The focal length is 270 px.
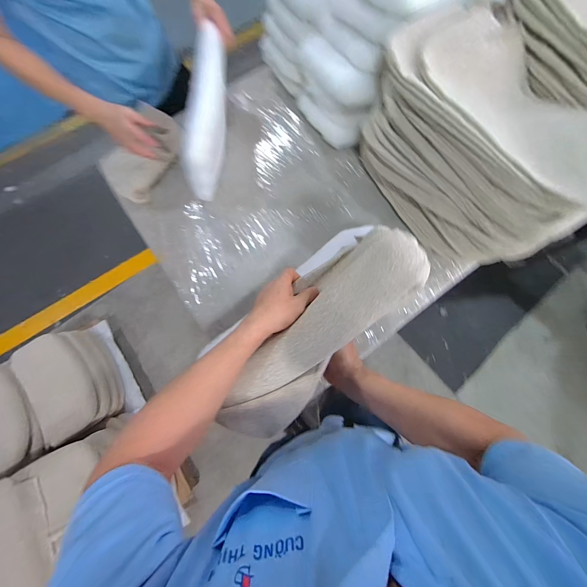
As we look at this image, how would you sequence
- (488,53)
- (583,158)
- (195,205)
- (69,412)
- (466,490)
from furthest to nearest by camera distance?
(69,412), (195,205), (488,53), (583,158), (466,490)

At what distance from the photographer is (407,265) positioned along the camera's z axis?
1.350 ft

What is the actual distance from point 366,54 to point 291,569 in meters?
0.886

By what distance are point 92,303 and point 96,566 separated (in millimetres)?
1830

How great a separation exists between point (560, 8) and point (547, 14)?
0.019 m

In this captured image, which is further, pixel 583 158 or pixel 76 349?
pixel 76 349

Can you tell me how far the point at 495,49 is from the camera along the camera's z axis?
0.541 meters

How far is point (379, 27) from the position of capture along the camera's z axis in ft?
1.898

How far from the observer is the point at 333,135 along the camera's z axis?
805 mm

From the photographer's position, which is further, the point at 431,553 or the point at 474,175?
the point at 474,175

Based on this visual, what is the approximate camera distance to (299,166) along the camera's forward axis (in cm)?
86.8

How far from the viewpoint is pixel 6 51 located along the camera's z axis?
0.589 m

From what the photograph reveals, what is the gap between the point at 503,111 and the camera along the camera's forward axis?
54.5 centimetres

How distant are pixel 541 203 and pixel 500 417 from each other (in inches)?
50.98

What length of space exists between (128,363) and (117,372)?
0.128 m

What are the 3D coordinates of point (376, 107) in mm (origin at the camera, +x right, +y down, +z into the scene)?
(200, -451, 641)

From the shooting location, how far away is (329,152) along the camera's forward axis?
869 millimetres

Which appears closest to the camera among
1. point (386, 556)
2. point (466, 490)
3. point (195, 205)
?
point (386, 556)

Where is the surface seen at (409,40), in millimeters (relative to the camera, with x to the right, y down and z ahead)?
(239, -519, 544)

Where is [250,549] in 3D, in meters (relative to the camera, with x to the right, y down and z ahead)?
(-0.034, 0.202, 0.209)

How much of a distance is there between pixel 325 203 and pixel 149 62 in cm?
69.9

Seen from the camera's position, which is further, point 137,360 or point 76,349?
point 137,360

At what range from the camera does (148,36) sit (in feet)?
2.558
